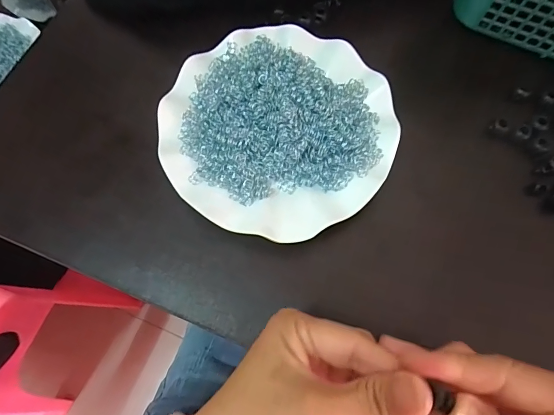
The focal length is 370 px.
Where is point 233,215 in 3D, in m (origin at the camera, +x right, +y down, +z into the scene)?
(-0.031, 0.005, 0.267)

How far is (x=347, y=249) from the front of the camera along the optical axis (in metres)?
0.29

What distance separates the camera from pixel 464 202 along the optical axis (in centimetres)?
30.0

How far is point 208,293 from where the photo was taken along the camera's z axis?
11.05 inches

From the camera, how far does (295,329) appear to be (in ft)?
0.64

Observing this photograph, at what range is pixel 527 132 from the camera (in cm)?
29.8

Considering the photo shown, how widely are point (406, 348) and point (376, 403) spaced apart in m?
0.03

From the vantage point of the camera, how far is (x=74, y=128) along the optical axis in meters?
0.33

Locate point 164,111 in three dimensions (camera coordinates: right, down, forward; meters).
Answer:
(-0.091, -0.078, 0.297)

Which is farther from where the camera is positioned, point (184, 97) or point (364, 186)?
point (184, 97)

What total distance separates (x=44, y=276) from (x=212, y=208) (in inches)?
21.11

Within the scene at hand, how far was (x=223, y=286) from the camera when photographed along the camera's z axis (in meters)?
0.28

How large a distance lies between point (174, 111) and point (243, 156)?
71 millimetres

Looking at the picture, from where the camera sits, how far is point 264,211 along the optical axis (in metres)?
0.28

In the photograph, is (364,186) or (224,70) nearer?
(364,186)

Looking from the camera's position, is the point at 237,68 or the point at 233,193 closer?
the point at 233,193

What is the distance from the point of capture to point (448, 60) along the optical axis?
37.0 cm

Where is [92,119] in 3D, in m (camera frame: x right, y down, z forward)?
(-0.164, -0.078, 0.327)

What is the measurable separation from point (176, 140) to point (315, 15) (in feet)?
0.60

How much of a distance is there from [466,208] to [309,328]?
18.2cm

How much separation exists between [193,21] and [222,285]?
0.859 ft
